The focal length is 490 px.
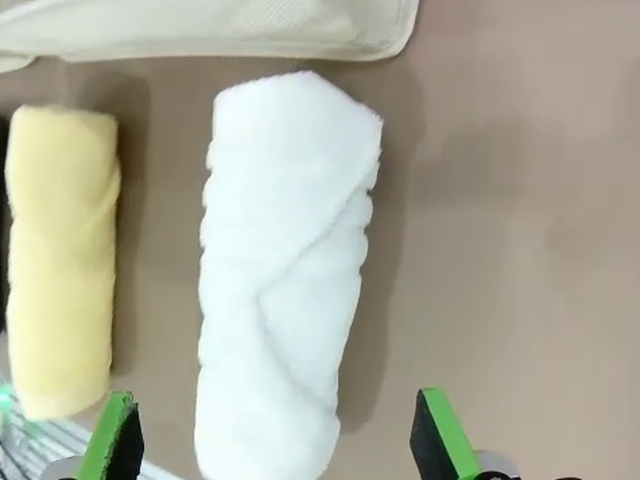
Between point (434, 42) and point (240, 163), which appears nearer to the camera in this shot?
point (240, 163)

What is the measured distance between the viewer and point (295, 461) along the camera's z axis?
0.763 feet

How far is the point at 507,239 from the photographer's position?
0.24 m

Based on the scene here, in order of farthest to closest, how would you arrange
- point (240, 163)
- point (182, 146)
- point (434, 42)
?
1. point (182, 146)
2. point (434, 42)
3. point (240, 163)

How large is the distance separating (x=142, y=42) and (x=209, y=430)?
0.721 feet

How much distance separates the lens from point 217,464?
0.766 ft

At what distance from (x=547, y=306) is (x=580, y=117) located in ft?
0.33

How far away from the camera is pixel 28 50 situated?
275 millimetres

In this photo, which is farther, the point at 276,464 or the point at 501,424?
the point at 501,424

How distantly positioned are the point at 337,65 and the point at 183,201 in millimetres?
133

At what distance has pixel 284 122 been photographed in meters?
0.21

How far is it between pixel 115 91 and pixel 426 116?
0.22m

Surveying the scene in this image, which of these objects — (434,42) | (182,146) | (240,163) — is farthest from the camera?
(182,146)

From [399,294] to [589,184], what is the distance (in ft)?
0.40

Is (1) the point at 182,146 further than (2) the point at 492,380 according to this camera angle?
Yes

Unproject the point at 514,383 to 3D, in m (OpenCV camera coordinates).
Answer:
(0.110, 0.078, 0.251)

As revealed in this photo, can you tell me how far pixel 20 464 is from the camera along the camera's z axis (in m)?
0.69

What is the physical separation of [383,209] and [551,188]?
9.2 cm

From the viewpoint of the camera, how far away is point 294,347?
222mm

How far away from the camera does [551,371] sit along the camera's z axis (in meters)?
0.24

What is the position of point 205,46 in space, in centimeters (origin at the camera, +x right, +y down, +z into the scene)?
(-6.6, -11.6, 27.1)

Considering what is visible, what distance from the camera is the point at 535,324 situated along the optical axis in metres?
0.24

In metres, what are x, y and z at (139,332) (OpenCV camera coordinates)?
(-0.134, 0.068, 0.342)
